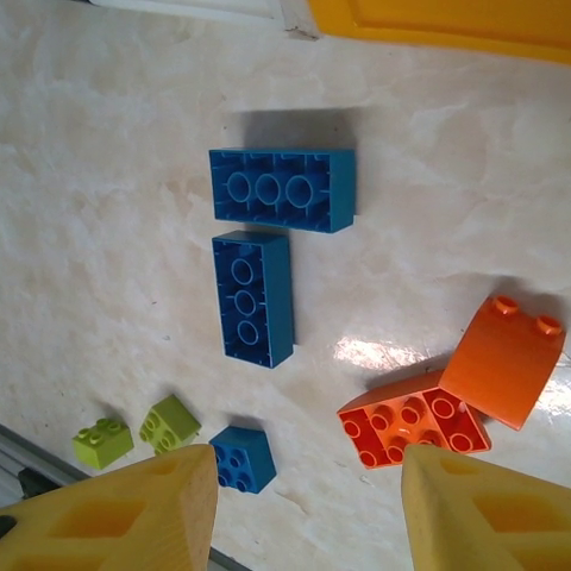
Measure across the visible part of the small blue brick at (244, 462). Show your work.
Actual size ≈ 4.0 cm
Edge pixels: (236, 427), (251, 493)
Apparent size = √((251 - 236)² + (493 - 427)²) = 68 px
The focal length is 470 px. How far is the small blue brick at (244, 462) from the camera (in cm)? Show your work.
Distance from the camera = focal length × actual size / apparent size = 470 × 4.0 / 68 = 27.6 cm
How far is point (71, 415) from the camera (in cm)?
42.3
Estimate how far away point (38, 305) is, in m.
0.393
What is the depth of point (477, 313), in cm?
17.5
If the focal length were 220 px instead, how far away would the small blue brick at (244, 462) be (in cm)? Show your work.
Distance from the camera = focal length × actual size / apparent size = 220 × 4.0 / 68 = 12.9 cm
